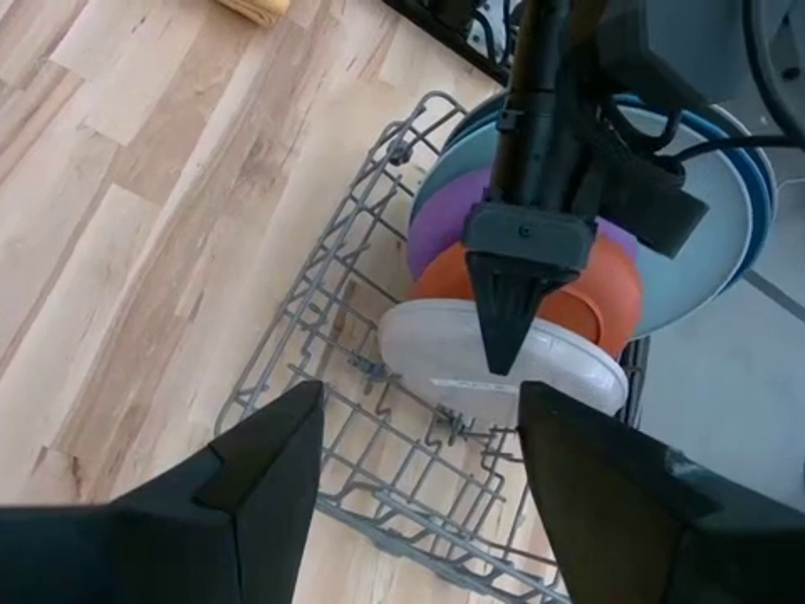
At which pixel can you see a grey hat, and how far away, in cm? can't see any grey hat
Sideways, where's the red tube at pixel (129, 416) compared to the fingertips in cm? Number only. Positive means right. can't see any red tube
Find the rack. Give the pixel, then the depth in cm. (336, 336), 50.2 centimeters
